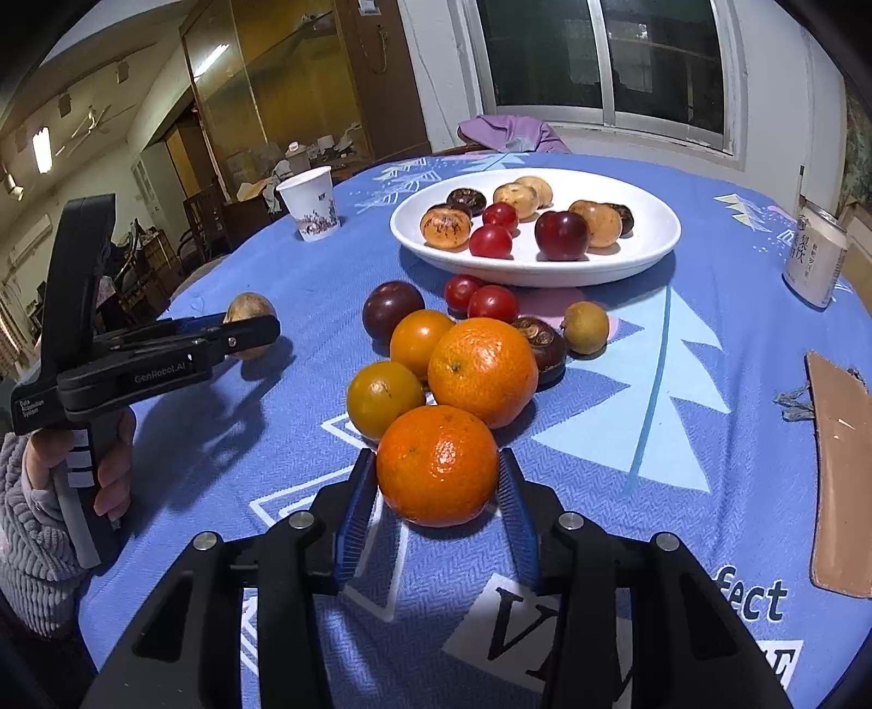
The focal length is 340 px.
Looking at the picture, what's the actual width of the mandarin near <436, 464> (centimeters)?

4.1

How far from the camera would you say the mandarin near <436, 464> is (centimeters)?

10.2

